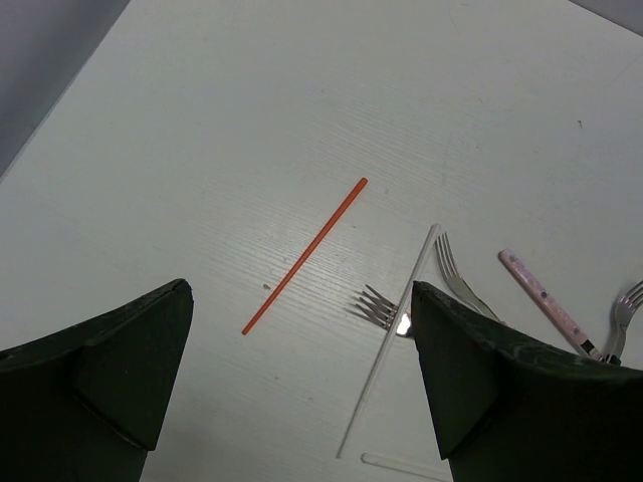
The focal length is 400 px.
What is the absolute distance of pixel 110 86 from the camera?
1.248 feet

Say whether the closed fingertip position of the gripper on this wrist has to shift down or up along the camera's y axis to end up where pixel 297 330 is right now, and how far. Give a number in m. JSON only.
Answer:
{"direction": "down", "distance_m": 0.060}

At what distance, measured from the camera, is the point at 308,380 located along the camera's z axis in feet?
1.130

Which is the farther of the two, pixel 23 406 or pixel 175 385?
pixel 175 385

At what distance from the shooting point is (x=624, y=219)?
0.433 meters

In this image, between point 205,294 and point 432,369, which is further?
point 205,294

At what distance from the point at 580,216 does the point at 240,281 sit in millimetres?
368

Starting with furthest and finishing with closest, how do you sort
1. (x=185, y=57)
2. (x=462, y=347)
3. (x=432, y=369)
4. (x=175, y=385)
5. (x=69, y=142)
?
(x=185, y=57) > (x=69, y=142) > (x=175, y=385) > (x=432, y=369) > (x=462, y=347)

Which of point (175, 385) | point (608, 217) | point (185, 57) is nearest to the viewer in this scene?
point (175, 385)

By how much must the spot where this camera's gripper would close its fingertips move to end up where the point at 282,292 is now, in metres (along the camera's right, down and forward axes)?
(-0.023, 0.027, 0.209)

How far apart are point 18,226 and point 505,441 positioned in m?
0.398

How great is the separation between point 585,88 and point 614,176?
4.44 inches

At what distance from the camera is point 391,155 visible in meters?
0.408

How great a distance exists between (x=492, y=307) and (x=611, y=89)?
1.062ft

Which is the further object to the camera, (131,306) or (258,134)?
(258,134)

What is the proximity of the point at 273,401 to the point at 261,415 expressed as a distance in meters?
0.015

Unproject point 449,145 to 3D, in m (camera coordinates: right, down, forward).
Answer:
(0.145, -0.107, 0.421)

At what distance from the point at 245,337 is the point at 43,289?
0.574ft

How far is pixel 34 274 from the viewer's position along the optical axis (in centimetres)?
33.2

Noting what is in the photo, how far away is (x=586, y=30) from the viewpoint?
1.607 feet

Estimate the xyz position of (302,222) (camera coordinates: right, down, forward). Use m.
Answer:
(-0.010, -0.021, 0.377)

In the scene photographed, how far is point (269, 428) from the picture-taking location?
331mm

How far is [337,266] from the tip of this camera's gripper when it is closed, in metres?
0.224

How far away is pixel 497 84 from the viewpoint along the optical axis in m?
0.450

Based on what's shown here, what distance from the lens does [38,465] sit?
72 millimetres

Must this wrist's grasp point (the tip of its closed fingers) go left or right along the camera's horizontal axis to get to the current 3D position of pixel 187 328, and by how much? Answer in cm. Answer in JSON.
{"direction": "left", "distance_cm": 4.2}

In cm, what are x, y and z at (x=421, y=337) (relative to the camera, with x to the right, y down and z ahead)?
(3.7, 3.2, 13.5)
